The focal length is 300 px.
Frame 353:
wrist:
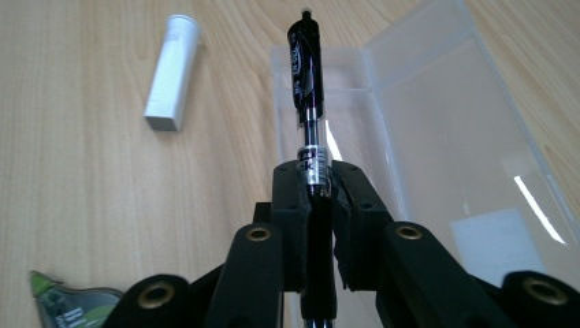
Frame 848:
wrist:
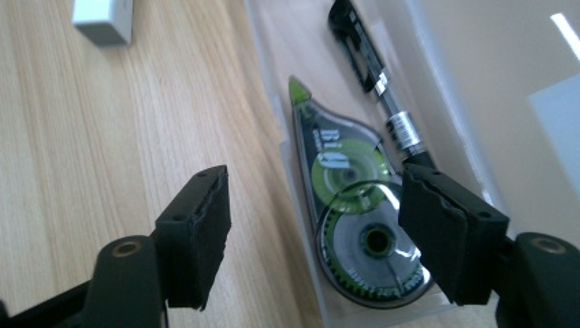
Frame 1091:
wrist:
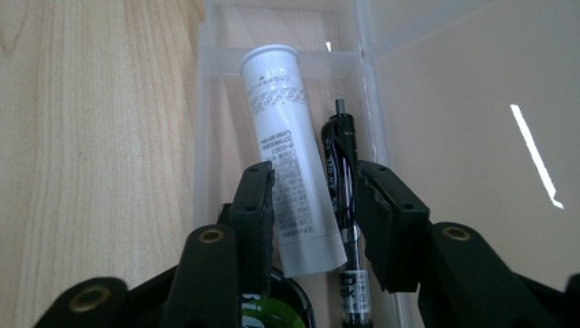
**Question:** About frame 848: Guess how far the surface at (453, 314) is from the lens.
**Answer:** The camera sees the surface at (453, 314) at a depth of 119 millimetres.

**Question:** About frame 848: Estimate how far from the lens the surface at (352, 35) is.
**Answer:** The z-distance from the camera to the surface at (352, 35) is 145 millimetres.

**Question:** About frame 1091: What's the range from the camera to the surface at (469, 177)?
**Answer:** The z-distance from the camera to the surface at (469, 177) is 147 millimetres.

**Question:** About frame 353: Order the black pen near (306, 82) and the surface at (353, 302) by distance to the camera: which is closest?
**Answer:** Between the black pen near (306, 82) and the surface at (353, 302), the one more in the foreground is the black pen near (306, 82).

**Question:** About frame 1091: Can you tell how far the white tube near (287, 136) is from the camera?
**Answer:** The z-distance from the camera to the white tube near (287, 136) is 112 millimetres.

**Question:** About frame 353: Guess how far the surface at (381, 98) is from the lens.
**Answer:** Looking through the camera, the surface at (381, 98) is about 241 millimetres away.

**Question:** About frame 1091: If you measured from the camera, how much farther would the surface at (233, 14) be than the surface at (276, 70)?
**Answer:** Relative to the surface at (276, 70), the surface at (233, 14) is further back by 35 millimetres.

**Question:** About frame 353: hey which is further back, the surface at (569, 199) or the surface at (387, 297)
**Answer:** In terms of distance to the camera, between the surface at (569, 199) and the surface at (387, 297) the larger belongs to the surface at (569, 199).

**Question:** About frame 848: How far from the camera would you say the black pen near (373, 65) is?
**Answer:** The estimated depth of the black pen near (373, 65) from the camera is 140 millimetres.

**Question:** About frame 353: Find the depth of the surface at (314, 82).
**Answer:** Looking through the camera, the surface at (314, 82) is about 95 millimetres away.

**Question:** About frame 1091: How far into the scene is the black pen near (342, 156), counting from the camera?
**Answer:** The z-distance from the camera to the black pen near (342, 156) is 130 millimetres.

